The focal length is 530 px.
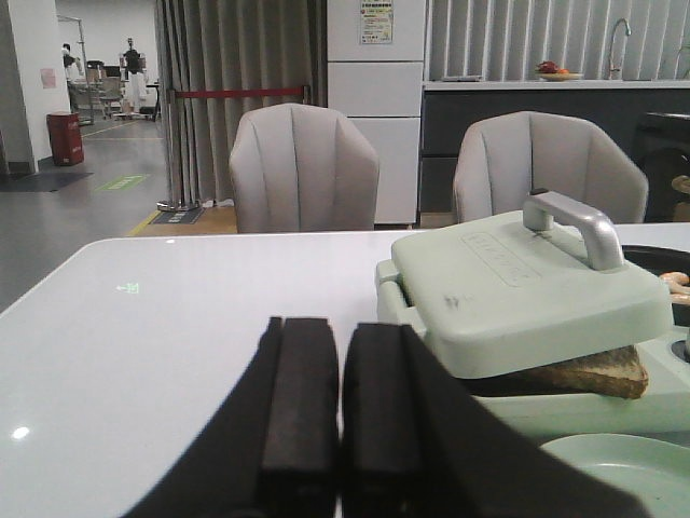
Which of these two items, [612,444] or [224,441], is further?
[612,444]

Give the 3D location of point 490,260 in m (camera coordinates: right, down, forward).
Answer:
(0.125, 0.022, 0.461)

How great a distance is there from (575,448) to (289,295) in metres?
0.383

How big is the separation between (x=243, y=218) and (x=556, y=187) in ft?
2.987

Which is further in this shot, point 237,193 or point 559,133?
point 237,193

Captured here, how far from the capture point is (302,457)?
2.88 inches

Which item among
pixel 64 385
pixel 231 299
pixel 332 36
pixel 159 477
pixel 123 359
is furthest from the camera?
pixel 332 36

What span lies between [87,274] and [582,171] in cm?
118.2

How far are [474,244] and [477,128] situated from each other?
97.3cm

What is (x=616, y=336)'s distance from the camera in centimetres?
35.3

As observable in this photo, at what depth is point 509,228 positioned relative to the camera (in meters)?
0.525

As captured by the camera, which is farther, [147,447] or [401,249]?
[401,249]

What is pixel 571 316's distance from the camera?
352 millimetres

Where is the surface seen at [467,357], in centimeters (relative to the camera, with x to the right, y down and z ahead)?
(8.1, 8.2, 35.3)

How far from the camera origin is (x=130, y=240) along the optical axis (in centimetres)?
87.6

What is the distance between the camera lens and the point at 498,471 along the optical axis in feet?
0.213

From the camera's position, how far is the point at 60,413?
1.438ft

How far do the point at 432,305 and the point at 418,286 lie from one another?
4.5 cm

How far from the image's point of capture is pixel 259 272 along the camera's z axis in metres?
0.742

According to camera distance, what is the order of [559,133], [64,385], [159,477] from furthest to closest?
[559,133] → [64,385] → [159,477]

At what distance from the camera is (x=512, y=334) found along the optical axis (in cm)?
35.2

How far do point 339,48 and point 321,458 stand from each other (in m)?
3.303

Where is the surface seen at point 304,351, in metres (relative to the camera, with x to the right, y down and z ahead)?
(-0.008, 0.022, 0.101)
